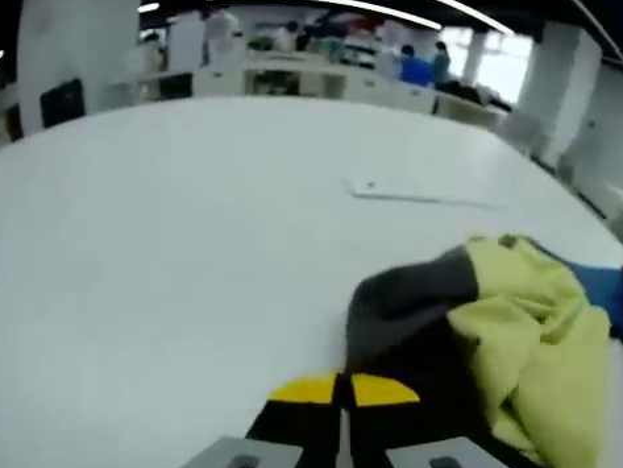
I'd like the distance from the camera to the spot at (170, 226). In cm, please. approx. 26.9 cm
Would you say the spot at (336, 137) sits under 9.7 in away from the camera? no
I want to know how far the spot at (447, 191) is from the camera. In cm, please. approx. 39.0 cm
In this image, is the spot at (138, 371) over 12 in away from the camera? no
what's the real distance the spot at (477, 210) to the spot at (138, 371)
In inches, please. approx. 17.4 in
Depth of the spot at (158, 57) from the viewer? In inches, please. approx. 63.1 in
